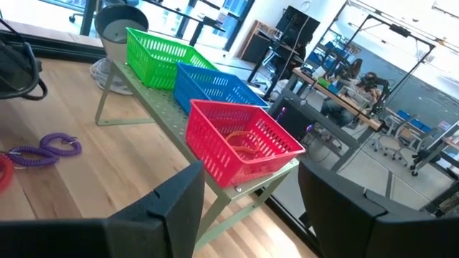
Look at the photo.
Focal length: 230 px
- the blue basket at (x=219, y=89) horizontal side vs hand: left
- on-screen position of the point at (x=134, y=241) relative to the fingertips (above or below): below
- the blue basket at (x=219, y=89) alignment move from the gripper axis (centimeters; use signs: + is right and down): -4.3, 3.4
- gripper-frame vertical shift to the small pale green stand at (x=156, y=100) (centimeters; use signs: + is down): 3.2
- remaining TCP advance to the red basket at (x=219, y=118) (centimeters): 22.6
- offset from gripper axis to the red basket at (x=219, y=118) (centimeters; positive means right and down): -3.4, 5.0
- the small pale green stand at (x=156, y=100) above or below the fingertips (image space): above
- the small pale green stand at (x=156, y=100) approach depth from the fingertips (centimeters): 26.4
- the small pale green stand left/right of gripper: left
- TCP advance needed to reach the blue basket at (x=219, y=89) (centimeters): 36.5
